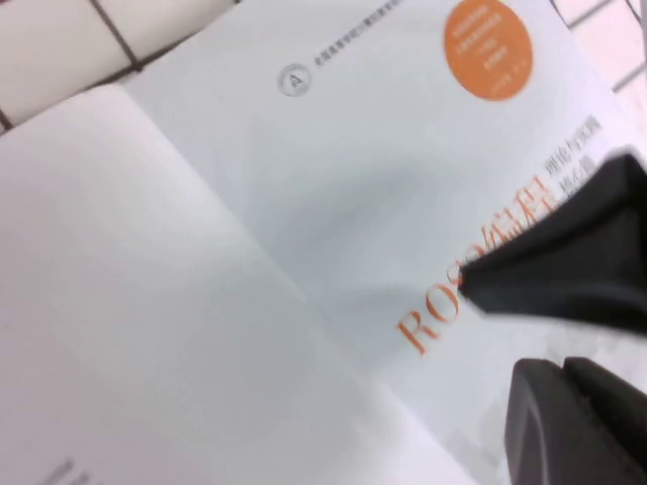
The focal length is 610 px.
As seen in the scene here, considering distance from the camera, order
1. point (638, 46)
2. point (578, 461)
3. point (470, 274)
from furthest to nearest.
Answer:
point (638, 46), point (470, 274), point (578, 461)

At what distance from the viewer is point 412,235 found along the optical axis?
28.8 centimetres

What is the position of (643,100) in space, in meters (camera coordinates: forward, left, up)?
(0.374, -0.197, 0.091)

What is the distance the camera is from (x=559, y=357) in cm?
30.5

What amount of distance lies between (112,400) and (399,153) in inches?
6.63

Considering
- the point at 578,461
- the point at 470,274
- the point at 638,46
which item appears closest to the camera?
the point at 578,461

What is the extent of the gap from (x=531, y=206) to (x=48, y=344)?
0.235m

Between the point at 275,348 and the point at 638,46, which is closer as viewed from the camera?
the point at 275,348

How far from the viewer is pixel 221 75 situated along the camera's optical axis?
0.887 ft

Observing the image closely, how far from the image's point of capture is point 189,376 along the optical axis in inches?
9.84

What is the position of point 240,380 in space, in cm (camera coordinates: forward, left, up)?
(25.6, 3.3, -5.5)

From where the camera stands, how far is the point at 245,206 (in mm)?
263

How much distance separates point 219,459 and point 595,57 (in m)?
0.306

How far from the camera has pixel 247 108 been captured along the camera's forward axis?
0.891ft

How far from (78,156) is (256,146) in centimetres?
7.3

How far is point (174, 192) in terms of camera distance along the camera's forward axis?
25.5cm

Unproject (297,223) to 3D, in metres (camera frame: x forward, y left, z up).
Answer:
(0.270, 0.010, 0.012)

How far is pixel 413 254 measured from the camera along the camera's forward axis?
11.29 inches

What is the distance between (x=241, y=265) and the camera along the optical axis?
0.260 metres

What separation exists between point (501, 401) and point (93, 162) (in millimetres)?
212

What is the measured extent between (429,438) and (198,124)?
0.171 m

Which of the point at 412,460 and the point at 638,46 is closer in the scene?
the point at 412,460
